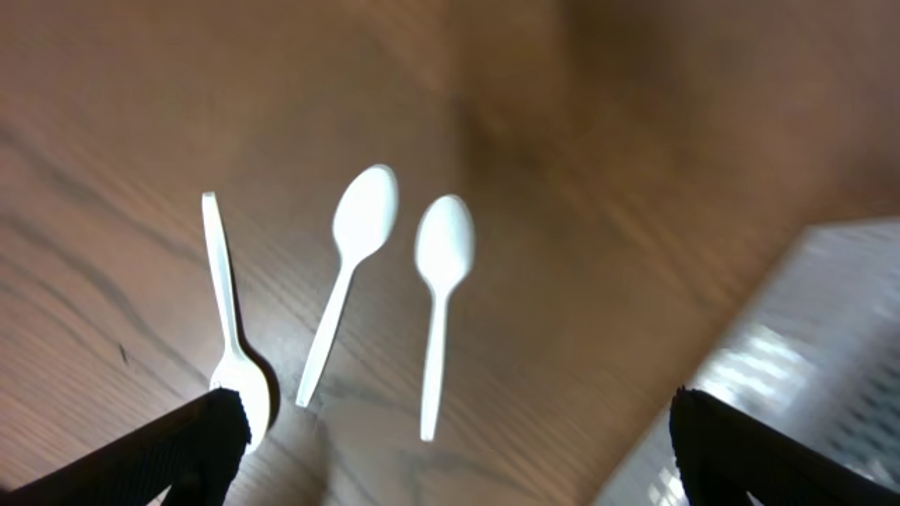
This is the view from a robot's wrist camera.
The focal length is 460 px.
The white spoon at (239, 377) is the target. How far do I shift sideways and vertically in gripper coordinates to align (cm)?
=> left: 14.0, down: 13.3
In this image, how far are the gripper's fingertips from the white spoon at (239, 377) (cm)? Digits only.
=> 25.3
